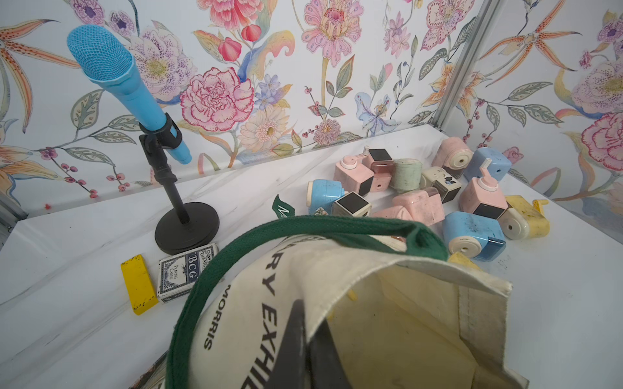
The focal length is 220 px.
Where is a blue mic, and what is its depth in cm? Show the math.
Position in the image: (104, 58)
Edge pixels: (105, 90), (134, 61)
Apparent span = √((134 − 105)² + (90 − 61)²) = 41 px
True span ≈ 4.2 cm
Distance = focal length × true span ÷ apparent span = 220 × 4.2 ÷ 41 = 22.5 cm
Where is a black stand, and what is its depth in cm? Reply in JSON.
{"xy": [187, 227], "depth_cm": 40.2}
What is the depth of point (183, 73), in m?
0.42
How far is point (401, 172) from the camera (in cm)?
46.6
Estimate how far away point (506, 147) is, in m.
0.65
